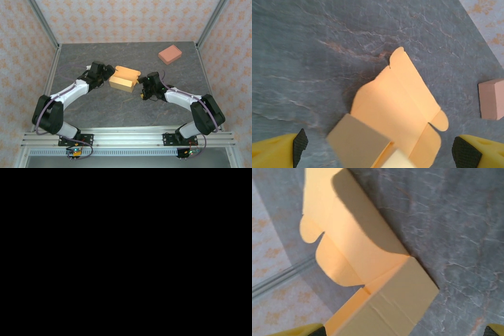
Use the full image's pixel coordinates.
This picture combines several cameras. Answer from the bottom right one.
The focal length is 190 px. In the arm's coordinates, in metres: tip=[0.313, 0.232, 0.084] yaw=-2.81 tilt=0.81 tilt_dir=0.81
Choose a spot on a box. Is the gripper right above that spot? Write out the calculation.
Box: at (378, 315)
Where the gripper would land: (470, 261)
Offset right in the image ~ -0.031 m
Offset up in the image ~ -0.033 m
Image right, in the arm's axes = (cos(yaw), sin(yaw)) = (cos(-2.81), sin(-2.81)) = (-0.946, -0.326)
Image up, in the arm's axes = (-sin(yaw), cos(yaw)) = (0.326, -0.946)
Move = offset right * image right + offset up * image up = -0.031 * (-0.946, -0.326) + (-0.033) * (0.326, -0.946) = (0.019, 0.041) m
Target = tip + move = (0.313, 0.232) + (0.019, 0.041) = (0.332, 0.273) m
Length of the move = sqrt(0.019**2 + 0.041**2) = 0.045 m
Lined up (within 0.02 m)? 0.045 >= 0.02, so no
